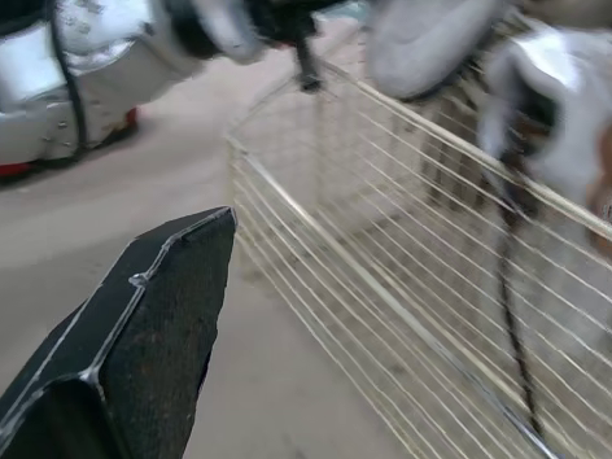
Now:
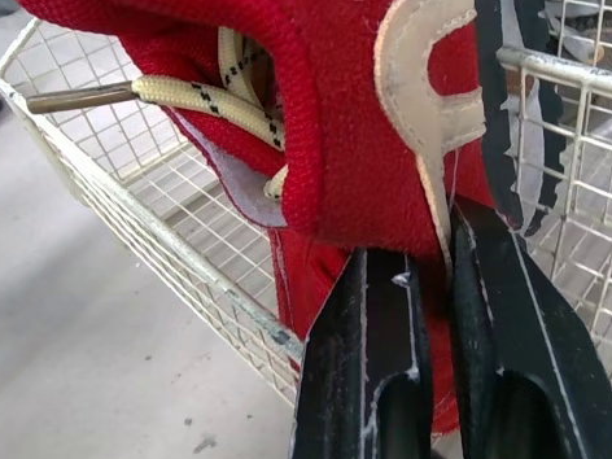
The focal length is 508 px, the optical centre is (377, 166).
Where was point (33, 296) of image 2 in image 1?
hidden
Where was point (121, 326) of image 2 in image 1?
[241, 334]
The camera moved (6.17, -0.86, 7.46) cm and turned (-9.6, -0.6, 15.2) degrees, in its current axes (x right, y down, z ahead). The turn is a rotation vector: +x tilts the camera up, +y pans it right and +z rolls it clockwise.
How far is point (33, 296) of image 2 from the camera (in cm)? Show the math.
In image 1: hidden, so can't triangulate
Estimated depth: about 24.4 cm
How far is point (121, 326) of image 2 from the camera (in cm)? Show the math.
In image 1: (241, 334)
Lens distortion: small
Without the rotation = (241, 334) rotated by (9.6, 0.6, -15.2) degrees = (288, 272)
Parallax in x = 288 - 121 = 167 px
Pixels from centre = 288 - 377 = -89 px
Depth = (focal length * move right - pixels from centre * move ahead) / parallax = (508 * 6.17 - (-89) * 7.46) / 167 = (3134.36 - (-663.94)) / 167 = 3798.3 / 167 = 22.7 cm
